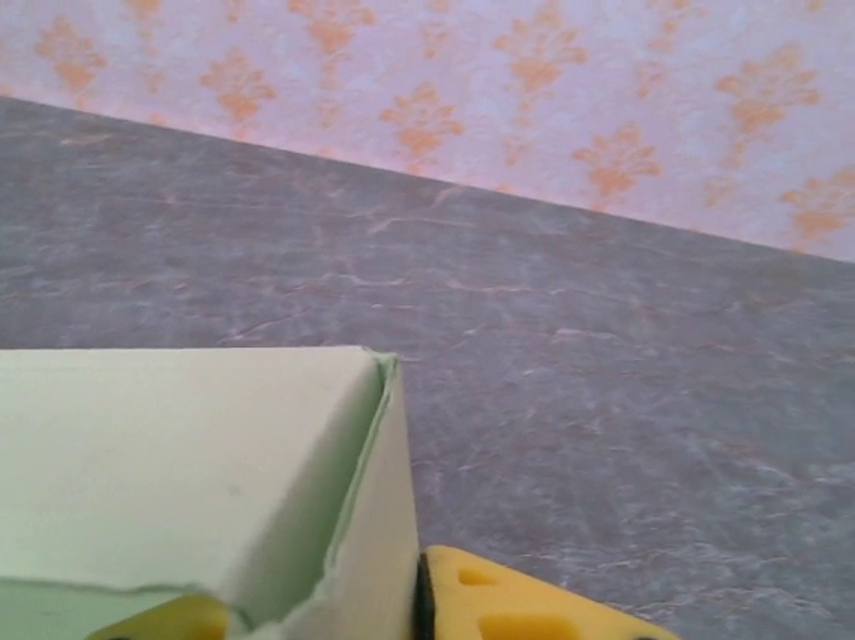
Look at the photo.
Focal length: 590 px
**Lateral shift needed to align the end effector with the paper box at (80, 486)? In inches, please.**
About 1.8 in to the left, I think.

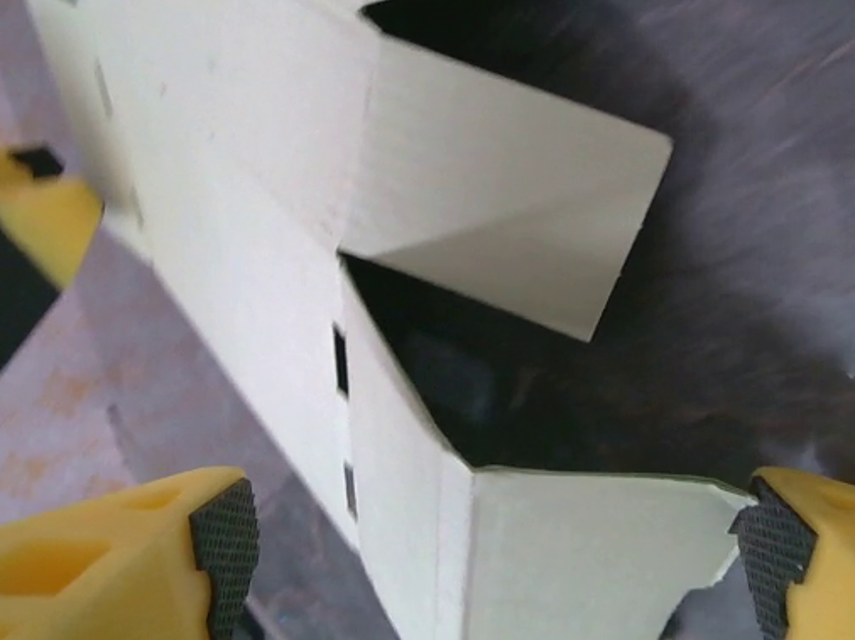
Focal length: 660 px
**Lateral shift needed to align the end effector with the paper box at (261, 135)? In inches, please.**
About 1.8 in to the left, I think.

